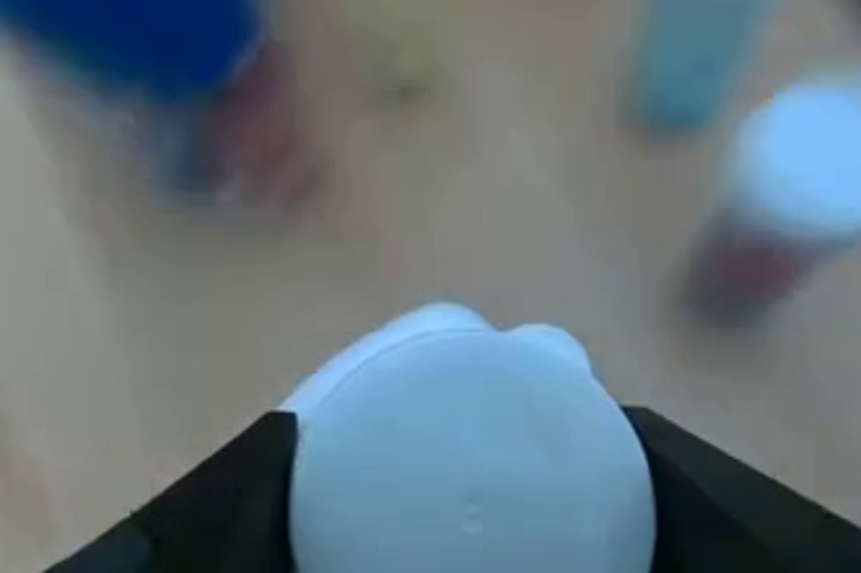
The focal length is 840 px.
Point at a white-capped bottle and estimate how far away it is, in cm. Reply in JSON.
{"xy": [468, 514], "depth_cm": 8.5}
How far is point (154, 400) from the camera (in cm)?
25.3
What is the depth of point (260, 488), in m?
0.087
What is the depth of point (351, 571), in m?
0.086
